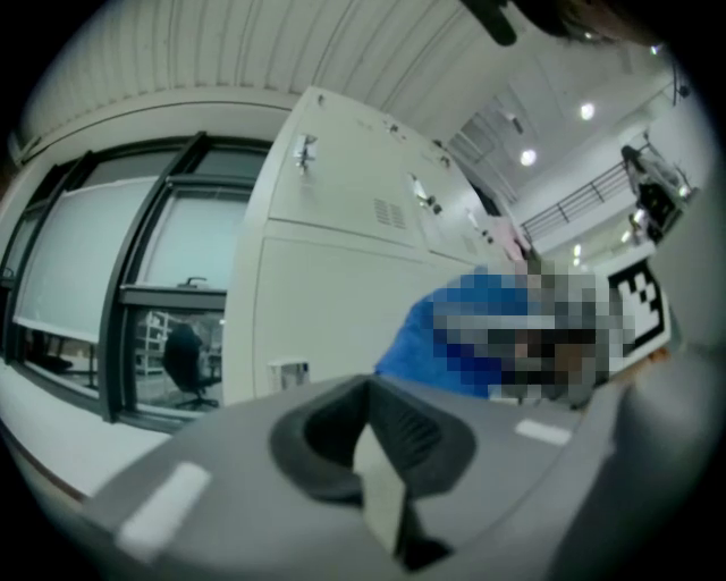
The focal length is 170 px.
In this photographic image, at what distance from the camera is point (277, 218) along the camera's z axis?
0.208 m

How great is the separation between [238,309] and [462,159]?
5.497 m

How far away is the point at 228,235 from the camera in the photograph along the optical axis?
863mm

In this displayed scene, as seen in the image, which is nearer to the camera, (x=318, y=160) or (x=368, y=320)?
(x=368, y=320)

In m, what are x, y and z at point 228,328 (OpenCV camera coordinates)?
(-0.137, 0.039, 0.145)

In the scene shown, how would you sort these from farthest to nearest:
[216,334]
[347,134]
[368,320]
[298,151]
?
1. [216,334]
2. [347,134]
3. [298,151]
4. [368,320]

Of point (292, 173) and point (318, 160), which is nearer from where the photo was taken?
point (292, 173)

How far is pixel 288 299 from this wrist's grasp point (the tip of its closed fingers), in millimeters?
126

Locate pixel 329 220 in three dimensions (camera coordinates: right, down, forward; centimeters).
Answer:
(-5.2, -10.6, 24.6)

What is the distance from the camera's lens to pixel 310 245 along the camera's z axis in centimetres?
21.8

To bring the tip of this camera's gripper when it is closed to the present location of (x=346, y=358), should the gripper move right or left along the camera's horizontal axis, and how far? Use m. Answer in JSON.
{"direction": "left", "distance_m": 0.028}

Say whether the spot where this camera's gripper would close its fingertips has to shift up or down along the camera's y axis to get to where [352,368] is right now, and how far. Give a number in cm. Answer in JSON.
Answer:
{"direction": "down", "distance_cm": 3.8}

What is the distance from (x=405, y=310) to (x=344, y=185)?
249 millimetres

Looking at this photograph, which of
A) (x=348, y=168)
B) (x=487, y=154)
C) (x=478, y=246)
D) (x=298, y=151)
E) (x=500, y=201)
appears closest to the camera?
(x=298, y=151)

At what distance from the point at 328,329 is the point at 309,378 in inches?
2.29

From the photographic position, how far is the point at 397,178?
1.274 feet

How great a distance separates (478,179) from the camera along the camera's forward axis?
144.96 inches

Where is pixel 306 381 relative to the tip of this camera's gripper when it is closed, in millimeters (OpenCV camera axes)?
(-68, 44, 54)

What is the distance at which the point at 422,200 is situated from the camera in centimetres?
40.1

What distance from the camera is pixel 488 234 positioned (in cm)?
50.3

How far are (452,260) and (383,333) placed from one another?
259 mm

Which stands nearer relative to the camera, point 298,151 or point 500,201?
point 298,151

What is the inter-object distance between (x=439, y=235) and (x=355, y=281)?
26.9cm

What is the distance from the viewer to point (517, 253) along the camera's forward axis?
109.9 centimetres

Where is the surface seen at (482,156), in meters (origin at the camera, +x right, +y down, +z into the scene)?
(3.201, -3.628, 3.335)

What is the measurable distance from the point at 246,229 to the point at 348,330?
0.595 ft

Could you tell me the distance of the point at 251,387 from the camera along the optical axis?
137 millimetres
